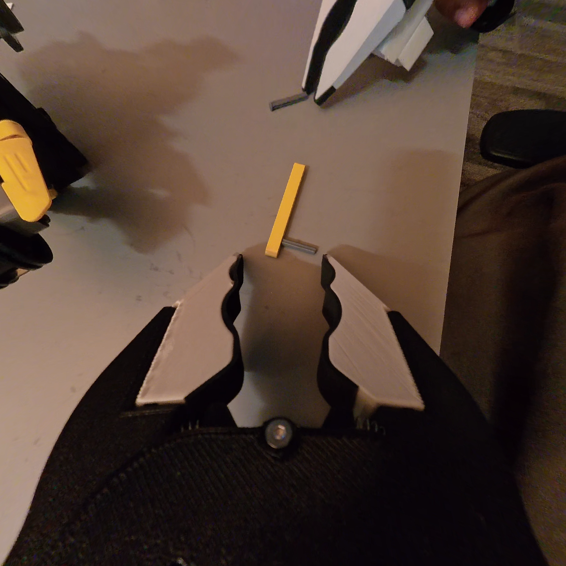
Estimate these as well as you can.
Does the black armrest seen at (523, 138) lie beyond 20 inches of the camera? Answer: No
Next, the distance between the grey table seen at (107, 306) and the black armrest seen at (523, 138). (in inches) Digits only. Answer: 18.3
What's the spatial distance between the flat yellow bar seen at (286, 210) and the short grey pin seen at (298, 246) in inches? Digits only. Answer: 1.0
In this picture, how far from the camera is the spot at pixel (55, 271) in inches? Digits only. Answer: 6.0
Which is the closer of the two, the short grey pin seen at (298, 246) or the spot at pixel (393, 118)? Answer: short grey pin seen at (298, 246)
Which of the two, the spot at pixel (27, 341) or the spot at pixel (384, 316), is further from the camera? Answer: spot at pixel (27, 341)
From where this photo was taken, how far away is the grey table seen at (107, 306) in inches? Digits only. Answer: 5.8
